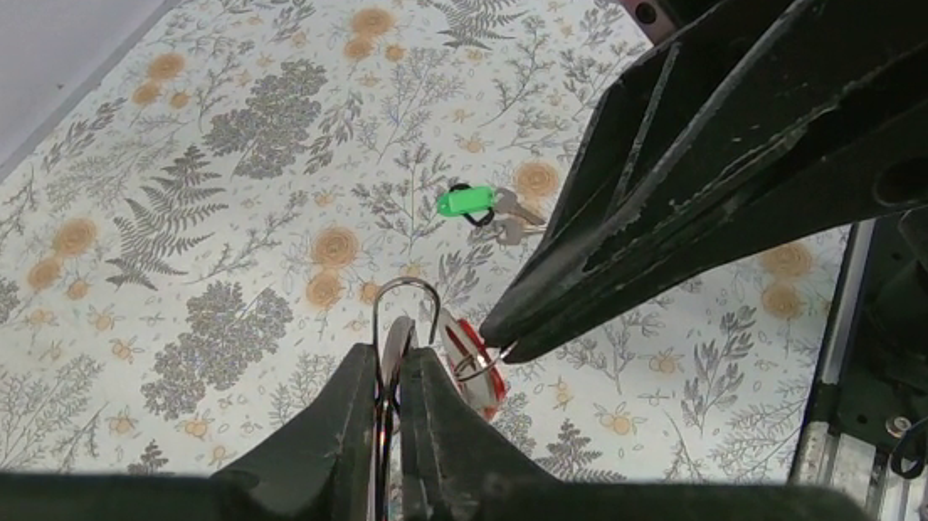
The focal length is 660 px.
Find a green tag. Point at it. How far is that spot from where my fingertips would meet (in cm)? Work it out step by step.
Where the fingertips would meet: pixel (384, 361), depth ≈ 14.9 cm
Green tag: pixel (466, 202), depth ≈ 54.9 cm
Forward = object depth - fingertip depth = 54.9 - 14.9 = 40.0 cm
Right of the fingertips ≈ 5.9 cm
Down from the fingertips ≈ -8.3 cm
Straight-line distance = √(forward² + right² + down²) = √(40.0² + 5.9² + (-8.3)²) = 41.3 cm
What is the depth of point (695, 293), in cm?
49.6
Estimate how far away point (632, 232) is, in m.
0.124
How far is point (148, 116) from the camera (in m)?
0.643
